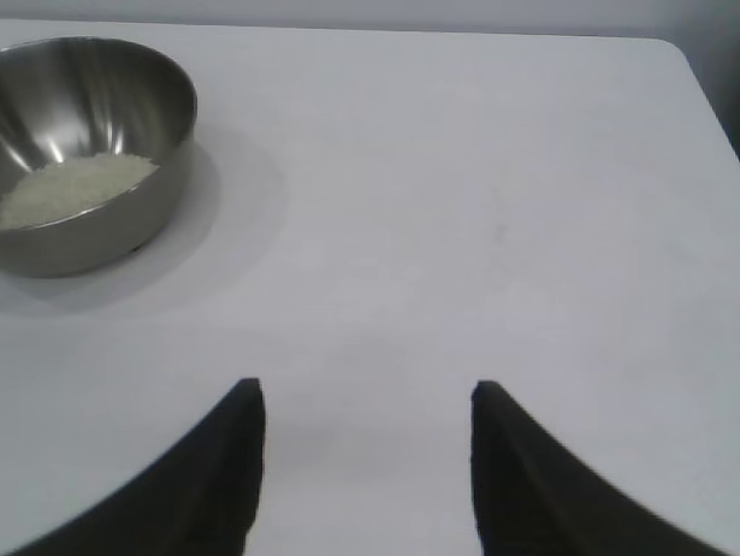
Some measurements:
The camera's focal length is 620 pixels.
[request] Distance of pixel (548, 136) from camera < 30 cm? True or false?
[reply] false
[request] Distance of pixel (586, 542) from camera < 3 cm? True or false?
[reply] false
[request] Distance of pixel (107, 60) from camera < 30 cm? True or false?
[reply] false
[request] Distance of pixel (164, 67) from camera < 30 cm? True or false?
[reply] false
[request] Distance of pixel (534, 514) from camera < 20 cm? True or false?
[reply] true
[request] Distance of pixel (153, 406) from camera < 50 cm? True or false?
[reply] true
